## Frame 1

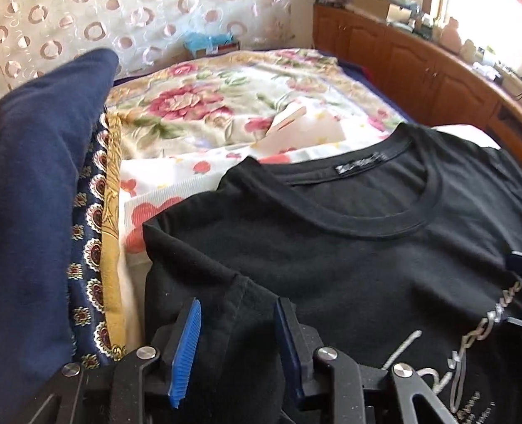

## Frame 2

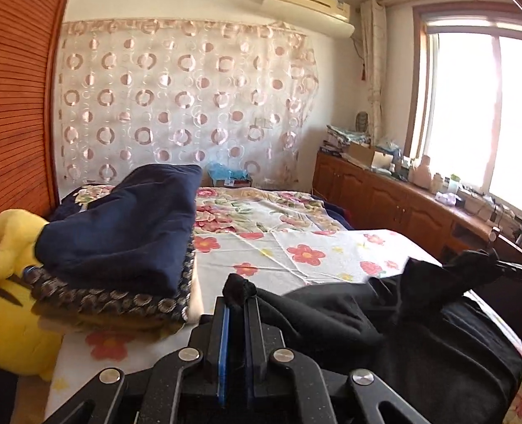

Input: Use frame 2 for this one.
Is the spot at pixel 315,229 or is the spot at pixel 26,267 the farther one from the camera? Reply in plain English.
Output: My answer is the spot at pixel 315,229.
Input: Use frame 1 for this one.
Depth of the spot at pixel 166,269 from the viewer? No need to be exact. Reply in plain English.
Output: I'd say 13cm.
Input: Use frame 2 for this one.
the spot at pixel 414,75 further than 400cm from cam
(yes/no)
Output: no
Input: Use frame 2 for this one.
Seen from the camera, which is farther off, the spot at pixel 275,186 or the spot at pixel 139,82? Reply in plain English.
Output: Farther: the spot at pixel 275,186
